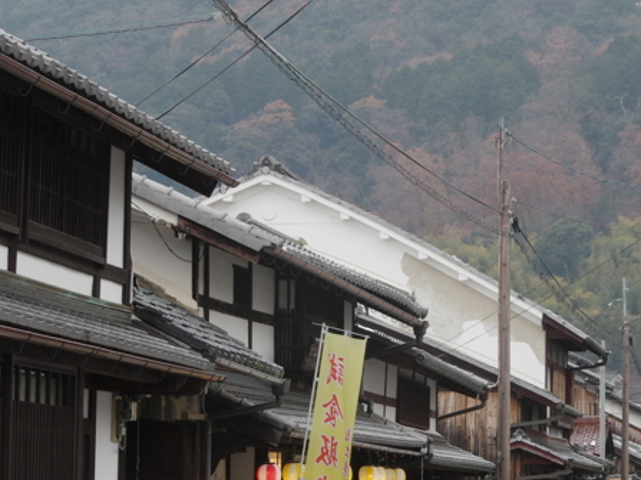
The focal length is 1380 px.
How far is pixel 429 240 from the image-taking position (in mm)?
66543

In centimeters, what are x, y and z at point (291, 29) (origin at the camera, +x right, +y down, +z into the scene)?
(-158, -1171, 7763)

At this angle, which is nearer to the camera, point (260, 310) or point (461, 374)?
point (260, 310)

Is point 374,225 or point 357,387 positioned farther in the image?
point 374,225

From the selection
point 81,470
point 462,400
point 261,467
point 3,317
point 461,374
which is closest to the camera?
point 3,317

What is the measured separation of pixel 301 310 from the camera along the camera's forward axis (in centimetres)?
2234

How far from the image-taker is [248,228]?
64.8ft

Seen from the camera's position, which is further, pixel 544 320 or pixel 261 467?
pixel 544 320

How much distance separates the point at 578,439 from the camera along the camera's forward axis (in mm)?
56351

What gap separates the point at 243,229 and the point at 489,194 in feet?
154

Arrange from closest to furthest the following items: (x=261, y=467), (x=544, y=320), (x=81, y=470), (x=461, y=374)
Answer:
(x=81, y=470), (x=261, y=467), (x=461, y=374), (x=544, y=320)

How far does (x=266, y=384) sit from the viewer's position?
63.9ft

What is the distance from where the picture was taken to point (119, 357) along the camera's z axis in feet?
41.9

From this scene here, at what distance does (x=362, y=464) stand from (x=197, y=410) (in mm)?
7602

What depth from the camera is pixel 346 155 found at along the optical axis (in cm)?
7257

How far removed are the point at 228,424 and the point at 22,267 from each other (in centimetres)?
528

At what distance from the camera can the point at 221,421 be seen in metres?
17.6

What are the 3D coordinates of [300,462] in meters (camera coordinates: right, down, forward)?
(-0.30, 3.27, 20.21)

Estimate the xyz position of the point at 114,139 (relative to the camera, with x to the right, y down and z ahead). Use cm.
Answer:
(-221, -107, 1495)

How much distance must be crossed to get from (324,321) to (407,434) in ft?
9.23

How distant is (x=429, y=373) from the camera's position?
90.5 ft

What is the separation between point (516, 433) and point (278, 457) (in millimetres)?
23237

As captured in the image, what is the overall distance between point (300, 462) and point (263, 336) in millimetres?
2175
